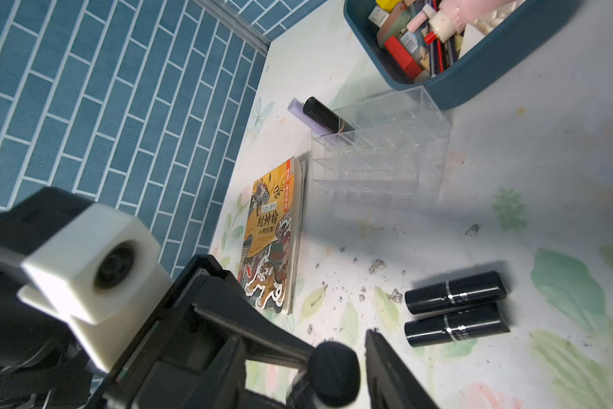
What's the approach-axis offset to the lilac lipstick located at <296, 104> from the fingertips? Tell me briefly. 25.5 cm ahead.
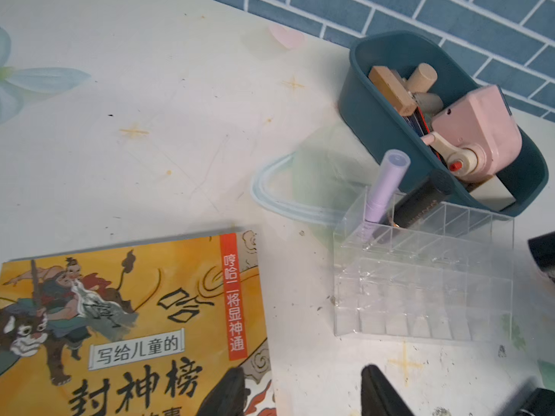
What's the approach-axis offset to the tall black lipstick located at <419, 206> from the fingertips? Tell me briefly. 12.5 cm ahead.
